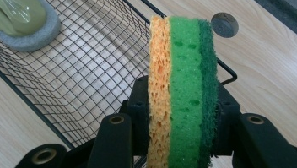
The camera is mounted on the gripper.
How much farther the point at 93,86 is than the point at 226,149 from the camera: 185 mm.
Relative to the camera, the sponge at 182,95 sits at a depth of 72 mm.
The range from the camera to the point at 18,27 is 237 mm.
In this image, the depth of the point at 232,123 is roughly 74 mm.
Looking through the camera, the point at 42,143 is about 241 mm away.
